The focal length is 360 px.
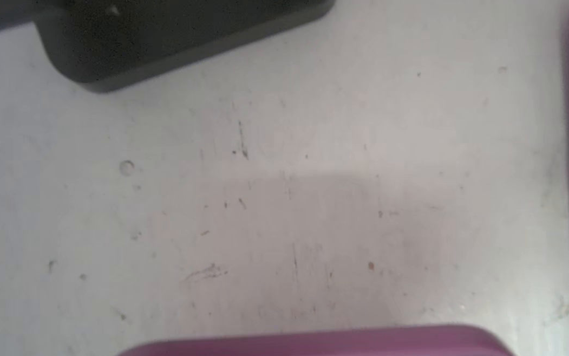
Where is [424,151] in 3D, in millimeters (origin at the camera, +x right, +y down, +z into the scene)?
(38, -6, 96)

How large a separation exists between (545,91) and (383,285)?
0.07 meters

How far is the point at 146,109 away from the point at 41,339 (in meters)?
0.06

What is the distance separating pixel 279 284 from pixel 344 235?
0.069ft

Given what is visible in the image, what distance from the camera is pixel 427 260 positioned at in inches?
3.74

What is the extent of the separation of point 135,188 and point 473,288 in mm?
93

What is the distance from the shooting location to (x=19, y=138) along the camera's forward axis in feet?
0.31

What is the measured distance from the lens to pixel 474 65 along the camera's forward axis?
98 mm

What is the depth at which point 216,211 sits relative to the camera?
0.311ft

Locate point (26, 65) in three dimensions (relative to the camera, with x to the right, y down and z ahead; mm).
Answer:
(-62, -25, 96)

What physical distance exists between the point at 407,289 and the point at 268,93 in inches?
2.38

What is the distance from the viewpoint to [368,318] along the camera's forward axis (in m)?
0.09

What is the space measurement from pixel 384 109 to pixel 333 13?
0.03 meters

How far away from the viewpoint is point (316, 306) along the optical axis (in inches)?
3.70

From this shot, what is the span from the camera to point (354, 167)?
0.10m

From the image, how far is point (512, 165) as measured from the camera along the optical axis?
97 millimetres

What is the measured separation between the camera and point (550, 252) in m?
0.10

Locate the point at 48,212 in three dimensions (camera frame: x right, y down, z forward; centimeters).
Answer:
(-5.8, 0.9, 9.4)
